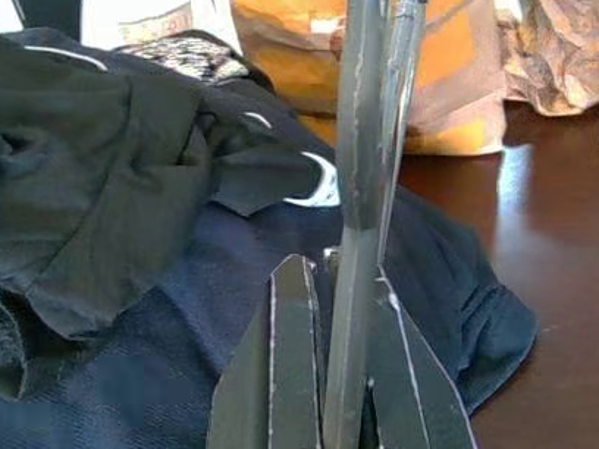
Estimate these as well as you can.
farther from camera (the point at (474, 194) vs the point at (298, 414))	The point at (474, 194).
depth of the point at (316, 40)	435 millimeters.
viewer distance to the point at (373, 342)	79 millimeters.
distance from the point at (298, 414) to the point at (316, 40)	398 millimeters.
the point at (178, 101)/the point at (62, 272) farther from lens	The point at (178, 101).
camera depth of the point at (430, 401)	73 millimeters.
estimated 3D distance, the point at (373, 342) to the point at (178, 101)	192 millimeters.
